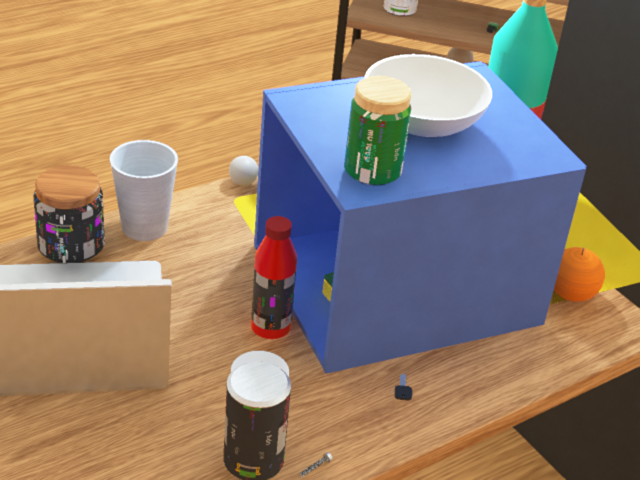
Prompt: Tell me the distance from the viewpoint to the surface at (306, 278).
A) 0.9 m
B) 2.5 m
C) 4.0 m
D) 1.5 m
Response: D)

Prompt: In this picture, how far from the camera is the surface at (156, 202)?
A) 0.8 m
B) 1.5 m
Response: B)

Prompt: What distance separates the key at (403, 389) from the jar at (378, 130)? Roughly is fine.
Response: 0.3 m

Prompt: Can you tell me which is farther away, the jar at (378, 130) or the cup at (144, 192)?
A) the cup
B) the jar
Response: A)

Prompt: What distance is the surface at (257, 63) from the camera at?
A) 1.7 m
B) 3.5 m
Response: B)

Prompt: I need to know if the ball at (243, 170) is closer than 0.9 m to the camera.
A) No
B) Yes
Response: A)

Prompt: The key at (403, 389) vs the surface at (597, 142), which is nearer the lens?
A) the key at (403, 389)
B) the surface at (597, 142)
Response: A)

